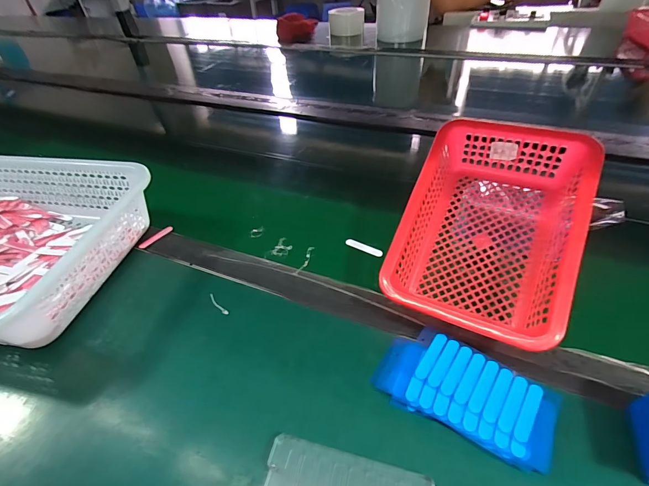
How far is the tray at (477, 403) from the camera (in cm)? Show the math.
Endpoints: (384, 354), (553, 444)
Actual size ≈ 16.3 cm
Size in the image = √((553 − 384)² + (444 − 354)²) = 191 px
Focal length ≈ 340 px
Distance from the camera = focal length × actual size / size in the image = 340 × 16.3 / 191 = 29.0 cm
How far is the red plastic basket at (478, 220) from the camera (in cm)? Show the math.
Endpoints: (512, 123), (466, 329)
Actual size ≈ 21.8 cm
Size in the image = √((512 − 466)² + (329 − 123)²) = 211 px
Distance from the camera = focal length × actual size / size in the image = 340 × 21.8 / 211 = 35.1 cm
